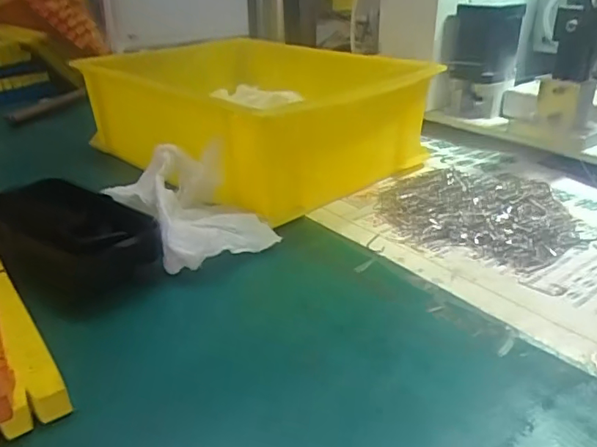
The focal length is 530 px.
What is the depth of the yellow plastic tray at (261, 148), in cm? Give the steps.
Endpoints: (91, 111), (424, 153)
Actual span ~ 26.6 cm
Span in pixels = sqrt((424 - 91)**2 + (153 - 111)**2) = 336 px
Depth = focal length * actual span / span in pixels = 530 * 26.6 / 336 = 42.0 cm
